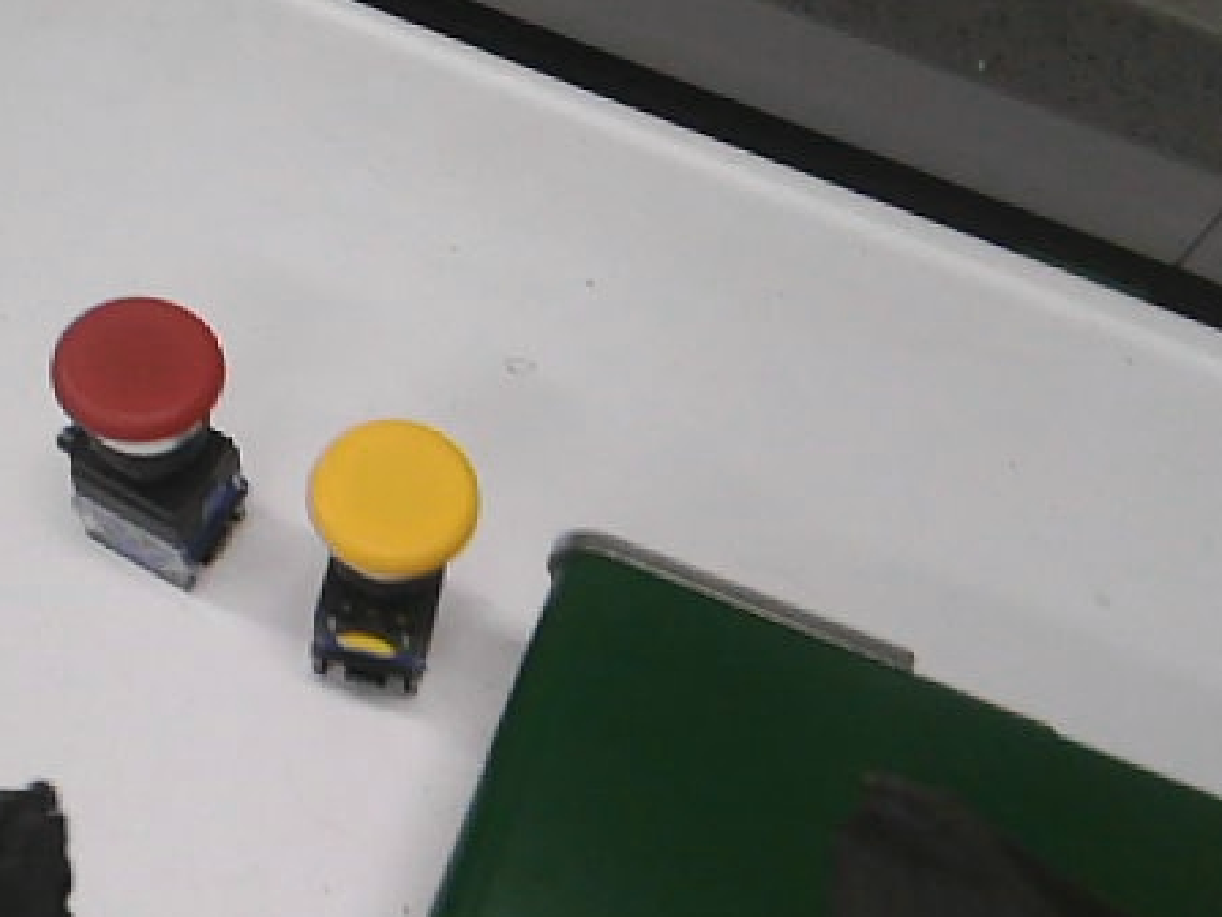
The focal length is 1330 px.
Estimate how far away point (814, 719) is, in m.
0.285
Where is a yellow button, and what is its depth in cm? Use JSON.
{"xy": [391, 489], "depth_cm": 29.5}
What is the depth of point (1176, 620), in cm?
38.6
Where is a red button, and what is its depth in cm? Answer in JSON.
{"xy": [137, 369], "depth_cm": 30.3}
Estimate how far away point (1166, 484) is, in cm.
40.8
